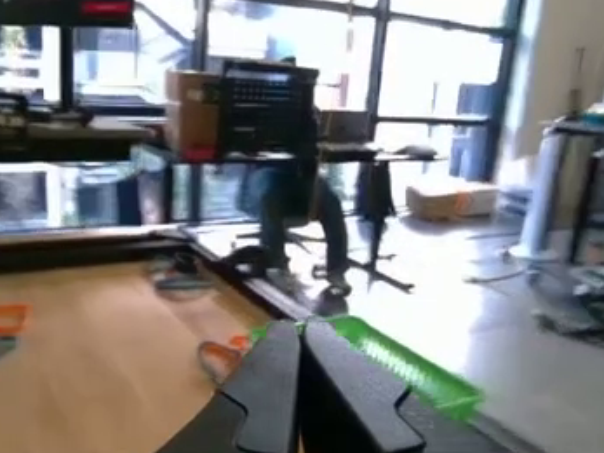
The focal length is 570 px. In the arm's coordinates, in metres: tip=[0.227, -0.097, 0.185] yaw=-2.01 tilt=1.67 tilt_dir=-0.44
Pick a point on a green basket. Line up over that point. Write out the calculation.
Green basket: pixel (444, 391)
Spot straight below the gripper: below the picture
Gap right in the picture ≈ 0.142 m
Gap up in the picture ≈ 0.267 m
Picture right, in the arm's axes = (cos(yaw), sin(yaw)) = (cos(-2.01), sin(-2.01)) = (-0.425, -0.905)
Picture up, in the arm's axes = (-sin(yaw), cos(yaw)) = (0.905, -0.425)
Move = gap right * picture right + gap up * picture up = 0.142 * (-0.425, -0.905) + 0.267 * (0.905, -0.425) = (0.181, -0.242) m
New position = tip + move = (0.227, -0.097) + (0.181, -0.242) = (0.408, -0.339) m
Length of the move = sqrt(0.181^2 + (-0.242)^2) = 0.302 m
Lined up to begin with (within 0.02 m)? 0.302 >= 0.02, so no
